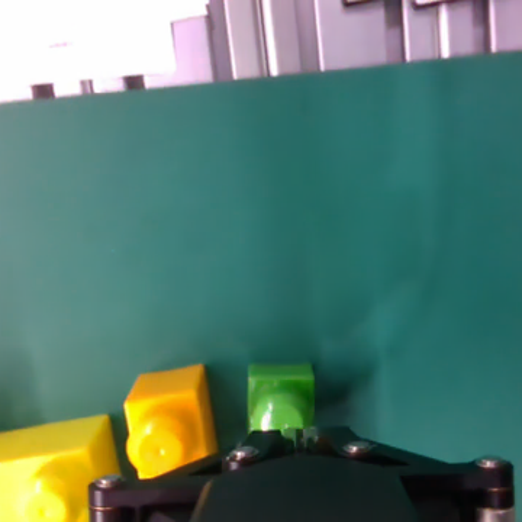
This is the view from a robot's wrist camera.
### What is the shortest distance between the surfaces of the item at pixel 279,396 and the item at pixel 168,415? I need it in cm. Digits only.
1.7

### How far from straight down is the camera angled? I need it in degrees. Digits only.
10

